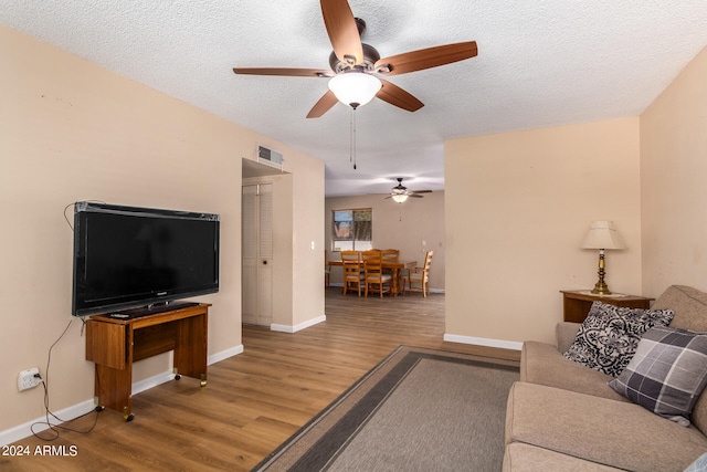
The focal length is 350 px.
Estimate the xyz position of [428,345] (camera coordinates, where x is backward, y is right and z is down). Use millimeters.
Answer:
(-3891, 831, 1219)

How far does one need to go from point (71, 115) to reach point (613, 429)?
11.1ft

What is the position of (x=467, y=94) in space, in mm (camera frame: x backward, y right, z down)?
(-2867, 940, -1162)

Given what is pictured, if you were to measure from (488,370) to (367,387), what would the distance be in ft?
3.73

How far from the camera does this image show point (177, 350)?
9.62 feet

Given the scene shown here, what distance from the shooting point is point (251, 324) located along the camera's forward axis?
4848 millimetres

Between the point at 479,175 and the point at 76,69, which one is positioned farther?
the point at 479,175

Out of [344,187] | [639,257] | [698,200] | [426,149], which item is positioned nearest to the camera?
[698,200]

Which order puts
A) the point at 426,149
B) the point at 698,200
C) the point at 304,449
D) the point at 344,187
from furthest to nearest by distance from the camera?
the point at 344,187, the point at 426,149, the point at 698,200, the point at 304,449

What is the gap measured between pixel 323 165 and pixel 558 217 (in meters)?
3.15

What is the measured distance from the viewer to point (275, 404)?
249cm

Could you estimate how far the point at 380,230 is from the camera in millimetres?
8891

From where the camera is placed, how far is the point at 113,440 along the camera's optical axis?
203 cm

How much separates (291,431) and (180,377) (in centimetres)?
143

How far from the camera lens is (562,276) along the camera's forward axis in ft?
11.9

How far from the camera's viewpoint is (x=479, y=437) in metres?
2.02

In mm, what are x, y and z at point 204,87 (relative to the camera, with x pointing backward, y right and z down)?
(-2758, -1174, -1170)

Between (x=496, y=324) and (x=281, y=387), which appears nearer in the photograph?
(x=281, y=387)

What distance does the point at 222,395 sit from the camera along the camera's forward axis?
104 inches

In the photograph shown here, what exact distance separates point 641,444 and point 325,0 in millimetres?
2048

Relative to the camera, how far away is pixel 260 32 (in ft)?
6.65

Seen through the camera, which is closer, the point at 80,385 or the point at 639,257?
the point at 80,385

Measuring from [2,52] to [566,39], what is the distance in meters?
3.27
